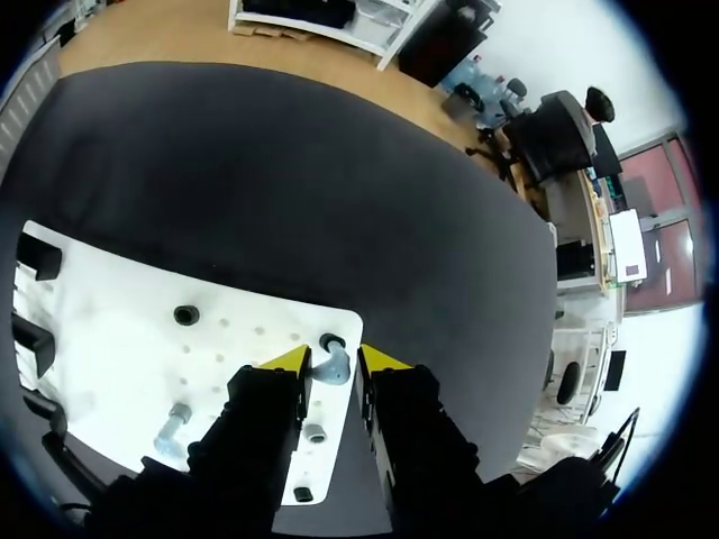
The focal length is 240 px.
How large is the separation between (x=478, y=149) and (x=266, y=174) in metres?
1.730

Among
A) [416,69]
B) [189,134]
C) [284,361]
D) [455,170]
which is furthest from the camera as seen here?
[416,69]

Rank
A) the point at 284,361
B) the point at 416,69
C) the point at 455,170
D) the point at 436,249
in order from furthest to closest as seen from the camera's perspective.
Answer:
the point at 416,69 → the point at 455,170 → the point at 436,249 → the point at 284,361

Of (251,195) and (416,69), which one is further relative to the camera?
(416,69)

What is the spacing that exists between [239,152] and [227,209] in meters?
0.042

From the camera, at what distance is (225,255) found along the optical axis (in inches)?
4.90

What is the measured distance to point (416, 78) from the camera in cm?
134.4

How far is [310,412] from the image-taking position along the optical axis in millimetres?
123

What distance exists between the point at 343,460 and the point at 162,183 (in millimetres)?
226

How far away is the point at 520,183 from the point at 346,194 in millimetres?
2103

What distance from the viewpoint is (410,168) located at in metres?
0.183

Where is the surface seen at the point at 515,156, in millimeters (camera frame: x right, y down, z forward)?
(1223, -757, 1251)

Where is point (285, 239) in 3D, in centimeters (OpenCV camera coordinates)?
(-3.5, -1.3, 13.9)

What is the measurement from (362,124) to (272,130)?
75 mm

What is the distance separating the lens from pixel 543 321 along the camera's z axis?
0.808 feet

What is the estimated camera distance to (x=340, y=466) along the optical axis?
0.411ft

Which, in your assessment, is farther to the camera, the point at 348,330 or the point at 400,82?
the point at 400,82

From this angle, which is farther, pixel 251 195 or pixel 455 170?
pixel 455 170

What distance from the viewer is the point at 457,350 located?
0.572ft

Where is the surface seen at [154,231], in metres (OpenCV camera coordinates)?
(-0.114, -0.018, 0.109)

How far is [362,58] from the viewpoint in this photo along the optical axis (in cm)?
120.2

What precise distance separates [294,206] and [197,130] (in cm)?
9.5

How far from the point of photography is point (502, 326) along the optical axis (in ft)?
0.665
